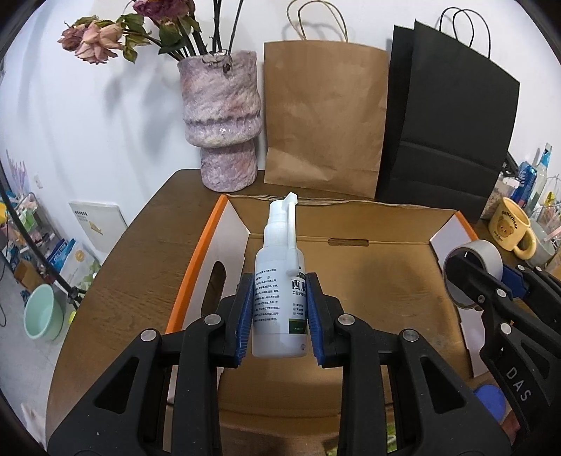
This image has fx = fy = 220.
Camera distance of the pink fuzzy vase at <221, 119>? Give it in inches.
Around 10.8 in.
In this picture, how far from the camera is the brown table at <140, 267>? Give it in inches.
Around 9.8 in.
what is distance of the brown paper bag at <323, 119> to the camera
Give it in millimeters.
Around 311 mm.
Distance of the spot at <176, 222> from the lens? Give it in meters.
Around 0.317 m.
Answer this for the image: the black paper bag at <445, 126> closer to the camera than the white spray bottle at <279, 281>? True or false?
False.
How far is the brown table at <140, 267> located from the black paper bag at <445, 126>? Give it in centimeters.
Around 49.3 cm.
